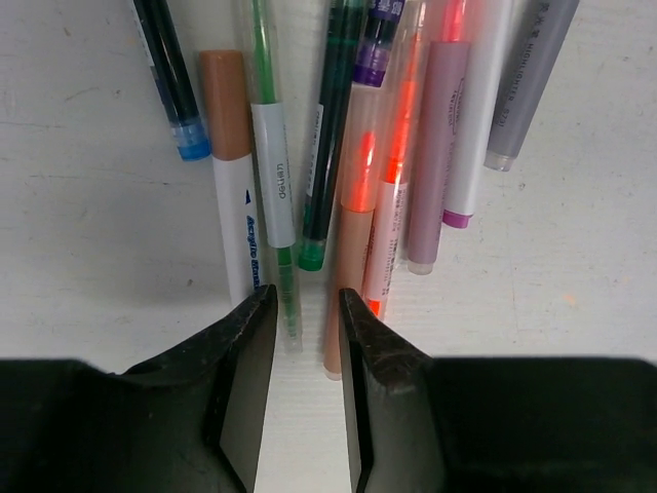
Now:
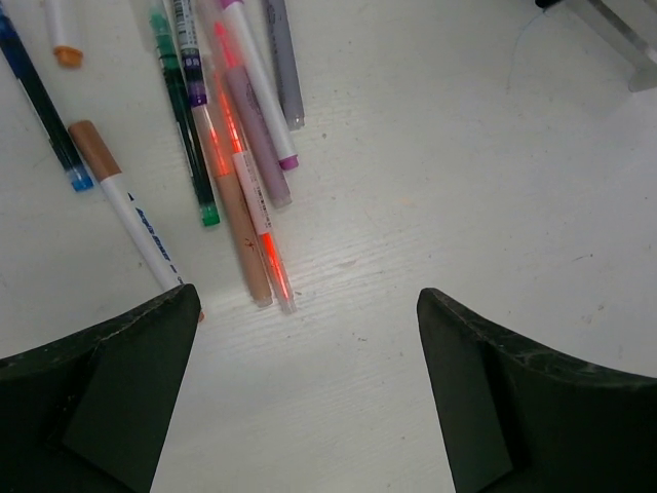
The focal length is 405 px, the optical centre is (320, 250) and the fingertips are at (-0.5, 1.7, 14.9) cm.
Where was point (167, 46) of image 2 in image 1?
out of view
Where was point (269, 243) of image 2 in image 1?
[374, 313]
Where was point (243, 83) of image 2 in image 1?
[455, 76]
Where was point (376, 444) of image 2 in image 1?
out of view
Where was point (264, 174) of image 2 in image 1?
[414, 221]
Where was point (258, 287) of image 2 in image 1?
[335, 358]
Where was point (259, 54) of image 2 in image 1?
[506, 33]
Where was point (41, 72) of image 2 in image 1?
out of view
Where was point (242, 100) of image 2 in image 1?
[439, 102]
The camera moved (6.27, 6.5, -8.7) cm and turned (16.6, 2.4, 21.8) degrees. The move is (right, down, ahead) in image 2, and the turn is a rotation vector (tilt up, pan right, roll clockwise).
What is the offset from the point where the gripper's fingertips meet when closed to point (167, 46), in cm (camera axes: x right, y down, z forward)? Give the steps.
In image 1: out of view, so can't triangulate
Estimated depth ≈ 21.0 cm
Right of the camera = (x − centre x) × depth ÷ focal length = (167 − 320) × 21.0 ÷ 405 = -7.9 cm
Down from the camera = (y − centre y) × depth ÷ focal length = (46 − 250) × 21.0 ÷ 405 = -10.6 cm
From the fingertips = (right, down, depth) − fingertips = (-7.9, -10.6, 21.0) − (-0.5, 1.7, 14.9) = (-7.4, -12.3, 6.1) cm
Between the fingers? no
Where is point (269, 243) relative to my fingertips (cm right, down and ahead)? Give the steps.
In image 1: (374, 313)
Lens distortion: small
With the camera's turn undone = (374, 313) rotated by (-16.6, -2.4, -21.8) degrees = (405, 414)
Shift in y = 414 − 243 = 171 px
Pixels from centre = 414 − 250 = 164 px
Depth = (focal length × move down − pixels from centre × move ahead) ÷ shift = (405 × 6.5 − 164 × (-8.7)) ÷ 171 = (2632.5 − (-1426.8)) ÷ 171 = 4059.3 ÷ 171 = 23.7 cm
Right of the camera = (x − centre x) × depth ÷ focal length = (269 − 320) × 23.7 ÷ 405 = -3.0 cm
Down from the camera = (y − centre y) × depth ÷ focal length = (243 − 250) × 23.7 ÷ 405 = -0.4 cm
From the fingertips = (right, down, depth) − fingertips = (-3.0, -0.4, 23.7) − (-0.5, 1.7, 14.9) = (-2.5, -2.1, 8.8) cm
Between the fingers? no
